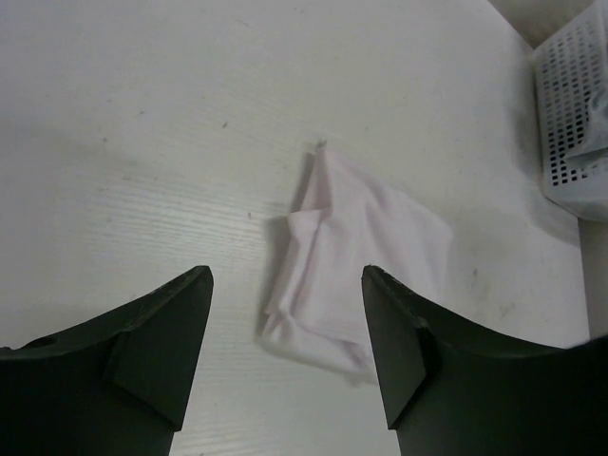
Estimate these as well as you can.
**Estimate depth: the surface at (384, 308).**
Around 11 cm.

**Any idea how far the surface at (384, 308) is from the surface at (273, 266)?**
Around 16 cm.

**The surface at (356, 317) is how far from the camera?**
Around 31 cm.

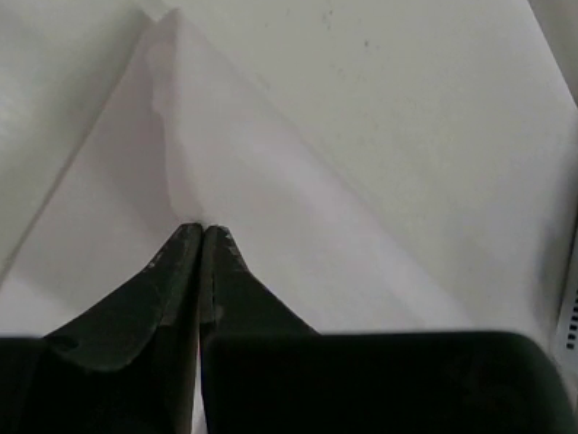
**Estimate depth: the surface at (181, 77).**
Around 24 cm.

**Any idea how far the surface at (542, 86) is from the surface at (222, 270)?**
Around 59 cm.

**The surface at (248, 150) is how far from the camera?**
Around 28 cm.

